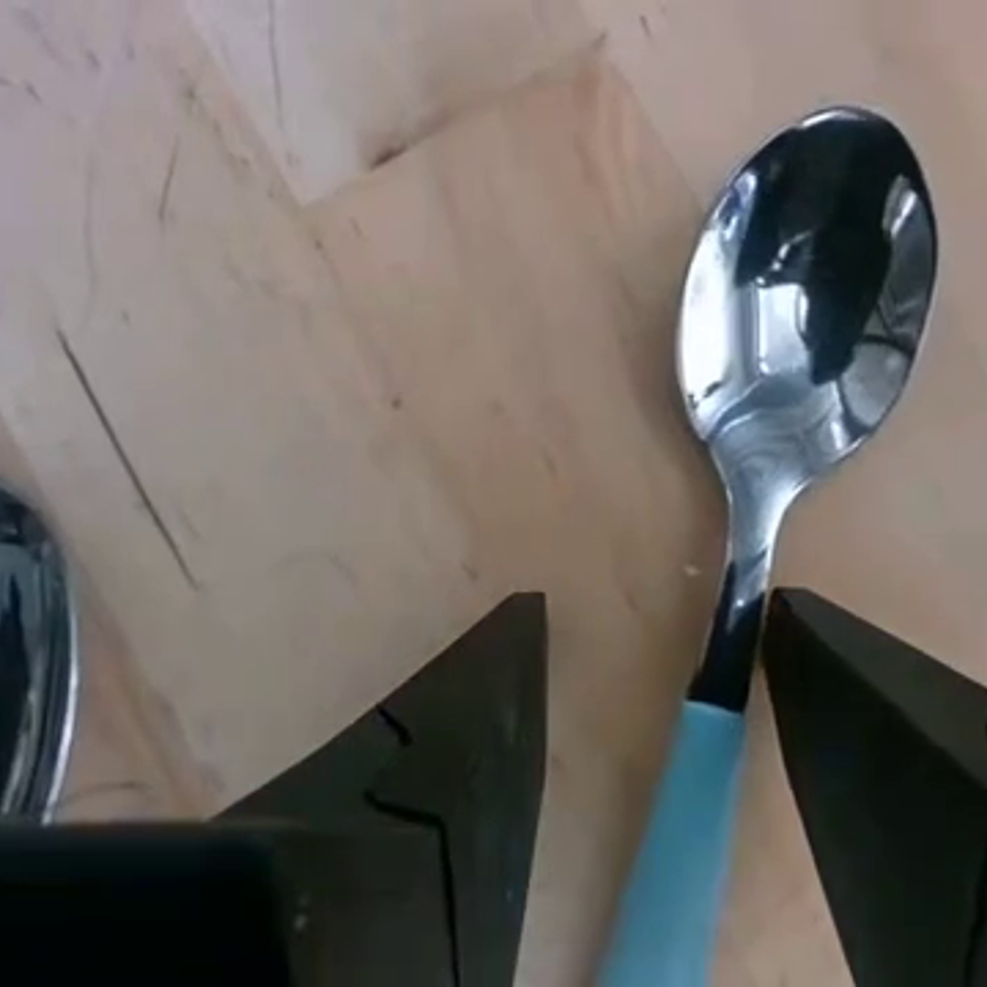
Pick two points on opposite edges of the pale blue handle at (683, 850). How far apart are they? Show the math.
Physical span ≈ 1.0 cm
Opposite edges: (641, 842), (727, 859)
Span in pixels = √((727 - 641)² + (859 - 842)²) = 88 px
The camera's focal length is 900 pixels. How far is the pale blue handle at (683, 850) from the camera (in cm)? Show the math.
Distance = focal length × physical span / span in pixels = 900 × 1.0 / 88 = 10.2 cm
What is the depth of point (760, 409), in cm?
10.4
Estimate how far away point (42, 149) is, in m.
0.11
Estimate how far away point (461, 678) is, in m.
0.08
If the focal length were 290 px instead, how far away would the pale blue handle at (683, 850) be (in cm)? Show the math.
Distance = focal length × physical span / span in pixels = 290 × 1.0 / 88 = 3.3 cm
